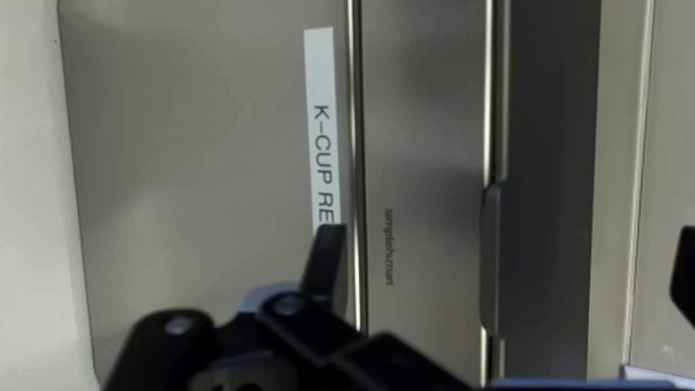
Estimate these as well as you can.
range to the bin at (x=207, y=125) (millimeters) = 241
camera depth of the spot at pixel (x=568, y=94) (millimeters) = 223
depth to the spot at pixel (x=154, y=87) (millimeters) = 255
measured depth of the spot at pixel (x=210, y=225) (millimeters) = 249
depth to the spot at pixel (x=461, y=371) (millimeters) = 195
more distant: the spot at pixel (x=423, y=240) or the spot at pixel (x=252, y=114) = spot at pixel (x=252, y=114)
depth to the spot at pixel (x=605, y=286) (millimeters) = 449
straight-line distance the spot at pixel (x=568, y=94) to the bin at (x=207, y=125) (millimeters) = 139
